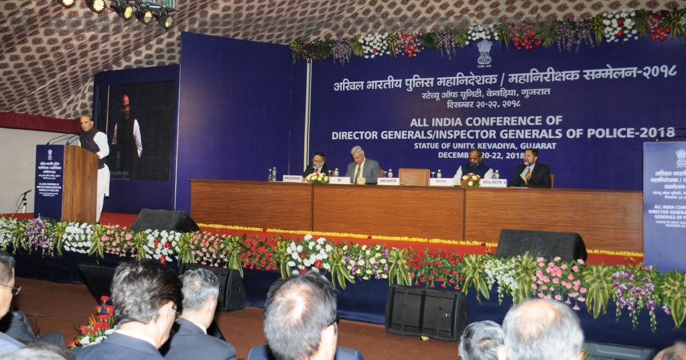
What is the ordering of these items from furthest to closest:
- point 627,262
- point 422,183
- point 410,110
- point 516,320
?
point 410,110 > point 422,183 > point 627,262 > point 516,320

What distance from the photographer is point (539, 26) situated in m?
9.22

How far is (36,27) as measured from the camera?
352 inches

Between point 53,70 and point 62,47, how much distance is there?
701mm

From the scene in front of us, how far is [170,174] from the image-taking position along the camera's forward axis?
33.7 ft

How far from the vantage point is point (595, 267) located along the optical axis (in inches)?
160

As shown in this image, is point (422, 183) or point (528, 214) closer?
point (528, 214)

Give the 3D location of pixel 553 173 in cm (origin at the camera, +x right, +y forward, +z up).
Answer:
(320, 927, 10)

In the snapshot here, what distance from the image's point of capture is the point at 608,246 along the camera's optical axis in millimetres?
6500

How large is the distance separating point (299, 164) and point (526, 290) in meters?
7.37

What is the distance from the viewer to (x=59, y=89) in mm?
10852

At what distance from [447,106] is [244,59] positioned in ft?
11.5

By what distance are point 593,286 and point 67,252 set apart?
16.5 ft

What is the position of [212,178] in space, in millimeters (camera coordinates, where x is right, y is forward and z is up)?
(-2164, 10117, 28)

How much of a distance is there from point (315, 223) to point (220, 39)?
4027 millimetres

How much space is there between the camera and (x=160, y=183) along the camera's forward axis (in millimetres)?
10438

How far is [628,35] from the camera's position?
344 inches

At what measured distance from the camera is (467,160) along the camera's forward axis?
32.4 ft

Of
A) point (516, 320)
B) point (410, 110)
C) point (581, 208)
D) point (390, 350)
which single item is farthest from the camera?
point (410, 110)

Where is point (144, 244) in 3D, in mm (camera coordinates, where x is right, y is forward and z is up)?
(-1872, 5742, -609)

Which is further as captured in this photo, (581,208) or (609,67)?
(609,67)

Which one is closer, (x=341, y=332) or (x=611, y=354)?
(x=611, y=354)

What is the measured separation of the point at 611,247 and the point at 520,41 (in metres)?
4.11
